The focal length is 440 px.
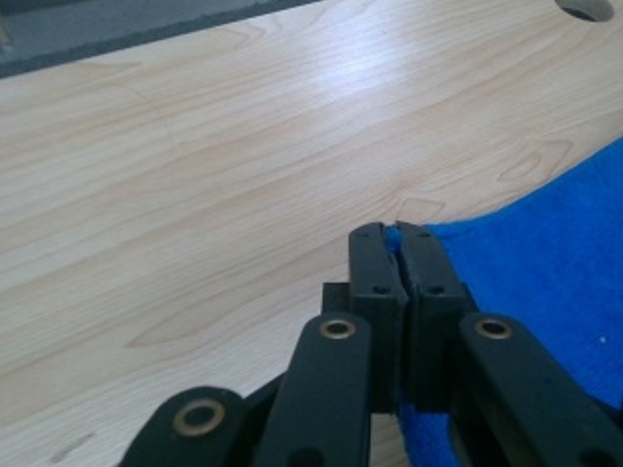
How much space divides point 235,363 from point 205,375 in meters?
0.012

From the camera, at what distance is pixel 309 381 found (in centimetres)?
6.1

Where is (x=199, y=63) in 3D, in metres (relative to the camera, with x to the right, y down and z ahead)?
(-0.068, -0.104, 0.271)

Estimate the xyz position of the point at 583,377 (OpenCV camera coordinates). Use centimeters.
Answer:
(11.2, 6.0, 17.0)

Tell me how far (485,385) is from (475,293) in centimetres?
13.7

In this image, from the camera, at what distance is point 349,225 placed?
0.210 meters

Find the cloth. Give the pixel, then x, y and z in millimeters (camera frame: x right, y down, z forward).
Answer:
(619, 295), at (144, 29, 191)

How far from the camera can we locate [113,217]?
0.683 ft

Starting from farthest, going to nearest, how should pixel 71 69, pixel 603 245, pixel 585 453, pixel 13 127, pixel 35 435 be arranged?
1. pixel 71 69
2. pixel 13 127
3. pixel 603 245
4. pixel 35 435
5. pixel 585 453

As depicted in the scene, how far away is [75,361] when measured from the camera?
0.172m

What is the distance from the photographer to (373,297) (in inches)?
3.15

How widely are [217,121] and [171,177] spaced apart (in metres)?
0.044

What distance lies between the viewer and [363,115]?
25.2 cm

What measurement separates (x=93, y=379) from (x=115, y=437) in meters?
0.024

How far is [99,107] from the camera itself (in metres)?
0.247

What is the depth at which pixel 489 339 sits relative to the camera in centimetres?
6.8

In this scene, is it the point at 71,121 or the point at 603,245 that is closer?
the point at 603,245

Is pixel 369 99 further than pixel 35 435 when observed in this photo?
Yes
